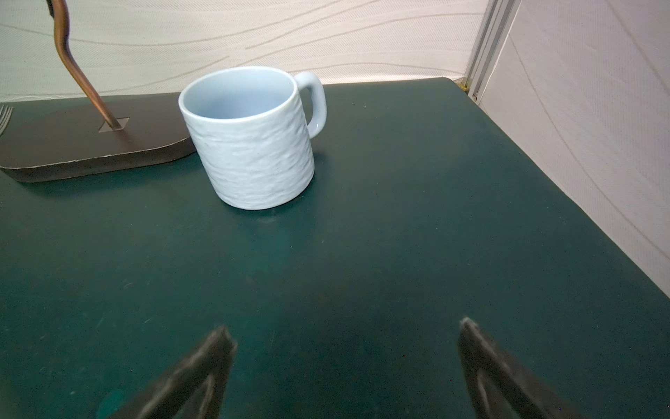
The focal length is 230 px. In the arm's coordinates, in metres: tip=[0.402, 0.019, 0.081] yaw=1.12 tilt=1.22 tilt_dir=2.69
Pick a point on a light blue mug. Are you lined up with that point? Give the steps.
Light blue mug: at (240, 107)
Going straight down, the gripper lands at: (338, 376)
Gap right in the image: about -0.099 m
Gap up in the image: about 0.192 m
Image right, in the arm's axes = (cos(yaw), sin(yaw)) = (cos(1.12), sin(1.12)) = (0.436, 0.900)
Image up, in the arm's axes = (-sin(yaw), cos(yaw)) = (-0.900, 0.436)
Move = gap right * image right + gap up * image up = -0.099 * (0.436, 0.900) + 0.192 * (-0.900, 0.436) = (-0.216, -0.005) m
Goal = tip + move = (0.402, 0.019) + (-0.216, -0.005) = (0.186, 0.014) m
Length of the move = sqrt((-0.216)^2 + (-0.005)^2) = 0.216 m
Lined up (within 0.02 m)? 0.216 >= 0.02, so no
